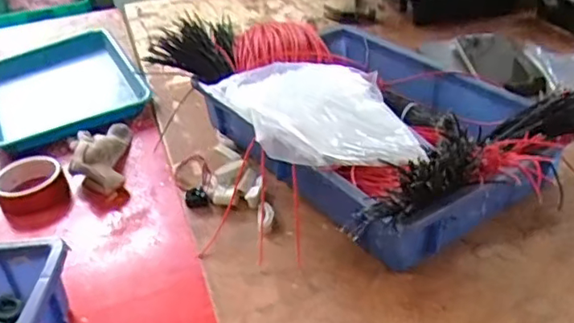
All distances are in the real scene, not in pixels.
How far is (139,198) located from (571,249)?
515mm

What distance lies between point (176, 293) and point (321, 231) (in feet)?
0.564

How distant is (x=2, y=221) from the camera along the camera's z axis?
0.741m

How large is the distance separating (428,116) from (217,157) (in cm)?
28.5

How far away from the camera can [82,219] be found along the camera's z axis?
2.402 feet

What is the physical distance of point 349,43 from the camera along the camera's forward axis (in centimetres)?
93.5

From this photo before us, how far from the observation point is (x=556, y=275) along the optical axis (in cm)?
56.5

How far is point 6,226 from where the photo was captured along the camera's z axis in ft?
2.405

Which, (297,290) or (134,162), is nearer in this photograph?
(297,290)

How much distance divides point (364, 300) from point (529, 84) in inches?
19.03

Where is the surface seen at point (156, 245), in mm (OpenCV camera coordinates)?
(-151, 97, 670)

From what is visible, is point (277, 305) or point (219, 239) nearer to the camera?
point (277, 305)

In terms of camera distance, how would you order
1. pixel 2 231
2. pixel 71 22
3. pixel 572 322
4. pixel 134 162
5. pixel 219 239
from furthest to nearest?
pixel 71 22 → pixel 134 162 → pixel 2 231 → pixel 219 239 → pixel 572 322

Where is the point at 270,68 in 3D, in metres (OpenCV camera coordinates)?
(-0.021, -0.116, 0.728)

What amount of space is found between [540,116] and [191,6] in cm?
93.6

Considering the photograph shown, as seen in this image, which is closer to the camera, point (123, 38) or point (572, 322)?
point (572, 322)

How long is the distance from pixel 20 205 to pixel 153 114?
0.250 m

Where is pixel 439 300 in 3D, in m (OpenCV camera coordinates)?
(0.148, 0.135, 0.553)

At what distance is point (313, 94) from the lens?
2.160 feet

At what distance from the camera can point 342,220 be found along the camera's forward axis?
0.644m

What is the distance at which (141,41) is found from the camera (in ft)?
3.839

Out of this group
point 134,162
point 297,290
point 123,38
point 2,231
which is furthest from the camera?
point 123,38

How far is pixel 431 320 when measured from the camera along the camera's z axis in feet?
1.753
